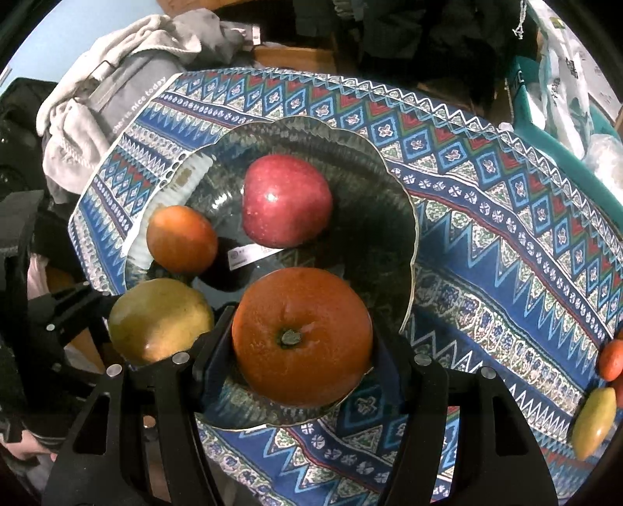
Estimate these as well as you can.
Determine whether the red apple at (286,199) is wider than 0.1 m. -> No.
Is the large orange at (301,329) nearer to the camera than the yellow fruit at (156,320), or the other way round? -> large orange
